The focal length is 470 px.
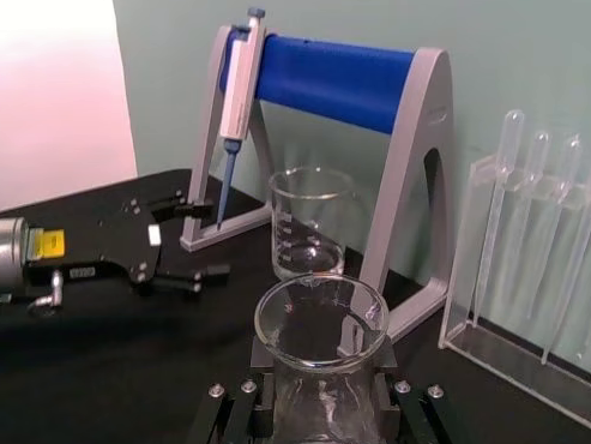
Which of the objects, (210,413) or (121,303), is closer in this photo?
(210,413)

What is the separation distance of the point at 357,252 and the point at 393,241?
8.29 inches

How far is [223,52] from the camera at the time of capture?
518mm

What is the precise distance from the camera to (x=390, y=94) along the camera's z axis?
15.12 inches

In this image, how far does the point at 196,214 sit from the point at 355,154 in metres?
0.23

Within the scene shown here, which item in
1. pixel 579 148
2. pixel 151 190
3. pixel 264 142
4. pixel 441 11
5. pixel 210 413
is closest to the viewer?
pixel 210 413

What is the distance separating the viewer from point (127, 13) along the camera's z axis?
0.91 metres

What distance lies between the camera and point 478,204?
15.30 inches

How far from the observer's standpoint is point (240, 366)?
16.76 inches

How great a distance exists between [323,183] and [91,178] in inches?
28.00

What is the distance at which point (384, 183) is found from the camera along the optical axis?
1.260 ft

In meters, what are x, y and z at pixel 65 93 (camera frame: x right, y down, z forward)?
(-0.468, -0.263, 0.948)

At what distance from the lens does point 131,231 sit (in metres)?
0.37

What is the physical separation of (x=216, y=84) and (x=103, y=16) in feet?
1.86

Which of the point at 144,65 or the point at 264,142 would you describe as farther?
the point at 144,65

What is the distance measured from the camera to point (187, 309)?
497 millimetres

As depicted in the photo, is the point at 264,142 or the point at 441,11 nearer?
the point at 441,11

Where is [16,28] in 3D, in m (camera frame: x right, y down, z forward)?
(-0.513, -0.356, 0.849)

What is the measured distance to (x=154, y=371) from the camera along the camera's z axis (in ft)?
1.37

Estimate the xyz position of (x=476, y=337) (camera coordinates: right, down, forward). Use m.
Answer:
(0.174, 0.111, 0.454)

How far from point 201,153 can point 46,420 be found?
315mm

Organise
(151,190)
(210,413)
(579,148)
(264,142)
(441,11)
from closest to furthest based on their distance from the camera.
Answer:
(210,413) < (579,148) < (441,11) < (264,142) < (151,190)

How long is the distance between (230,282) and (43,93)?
0.66 m
